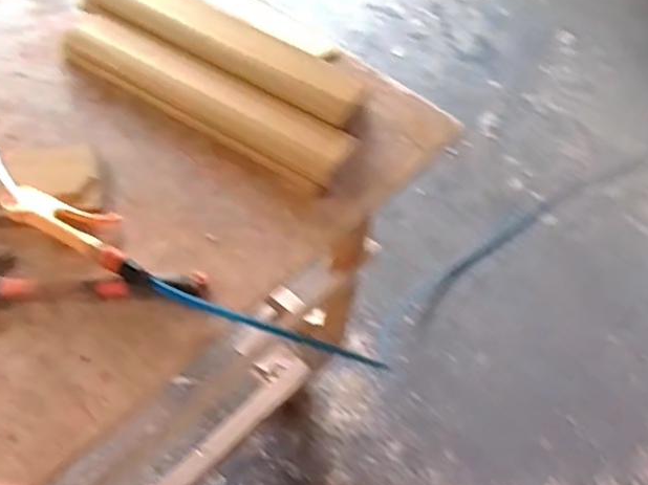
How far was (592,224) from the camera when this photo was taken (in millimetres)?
2029

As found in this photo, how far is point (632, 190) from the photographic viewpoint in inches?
83.64

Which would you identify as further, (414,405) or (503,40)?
(503,40)

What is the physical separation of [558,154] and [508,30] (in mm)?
579

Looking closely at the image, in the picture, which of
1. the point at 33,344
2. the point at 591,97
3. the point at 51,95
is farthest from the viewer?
the point at 591,97

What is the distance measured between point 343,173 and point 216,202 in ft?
0.55

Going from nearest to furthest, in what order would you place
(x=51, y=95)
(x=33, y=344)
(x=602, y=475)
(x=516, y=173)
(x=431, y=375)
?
(x=33, y=344)
(x=51, y=95)
(x=602, y=475)
(x=431, y=375)
(x=516, y=173)

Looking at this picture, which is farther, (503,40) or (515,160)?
(503,40)

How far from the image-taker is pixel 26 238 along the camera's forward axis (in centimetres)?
84.0

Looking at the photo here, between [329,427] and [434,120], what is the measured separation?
0.84 m

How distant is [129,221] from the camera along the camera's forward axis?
921mm

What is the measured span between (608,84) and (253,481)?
174.7 centimetres

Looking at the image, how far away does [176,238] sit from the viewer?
0.85m

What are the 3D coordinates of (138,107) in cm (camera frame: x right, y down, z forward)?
(-27.3, -19.9, 103.9)

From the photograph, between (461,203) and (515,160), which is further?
(515,160)

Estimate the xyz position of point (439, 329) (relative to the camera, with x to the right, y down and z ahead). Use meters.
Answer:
(0.280, 0.211, 1.706)

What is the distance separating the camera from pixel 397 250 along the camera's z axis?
1.84 metres

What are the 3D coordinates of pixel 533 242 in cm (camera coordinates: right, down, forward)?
(55.6, 0.0, 188.5)

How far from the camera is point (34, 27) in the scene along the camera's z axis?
112.8 centimetres

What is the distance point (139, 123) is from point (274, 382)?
1.964 ft

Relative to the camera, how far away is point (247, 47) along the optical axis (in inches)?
41.95

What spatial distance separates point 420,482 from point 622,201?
3.689ft

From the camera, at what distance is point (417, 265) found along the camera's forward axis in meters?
1.85
